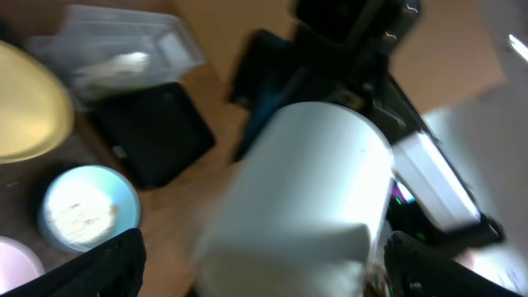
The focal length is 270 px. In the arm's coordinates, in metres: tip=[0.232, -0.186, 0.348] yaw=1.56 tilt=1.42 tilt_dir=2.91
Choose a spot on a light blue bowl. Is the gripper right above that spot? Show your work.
Light blue bowl: pixel (103, 177)
Spot straight below the gripper: (263, 243)
Error right in the picture ≈ 0.032 m, ignoring height (the point only appears left of the landing spot because of the viewpoint)
Error up in the picture ≈ 0.220 m
Picture right, in the arm's axes = (cos(yaw), sin(yaw)) = (cos(1.56), sin(1.56)) = (0.011, 1.000)
Picture up, in the arm's axes = (-sin(yaw), cos(yaw)) = (-1.000, 0.011)
Move = error right · picture right + error up · picture up = 0.032 · (0.011, 1.000) + 0.220 · (-1.000, 0.011) = (-0.220, 0.034) m
Target = tip + move = (0.232, -0.186) + (-0.220, 0.034) = (0.012, -0.152) m
Length of the move = √((-0.220)² + 0.034²) = 0.223 m
Lined up (within 0.02 m)? 0.223 ≥ 0.02, so no
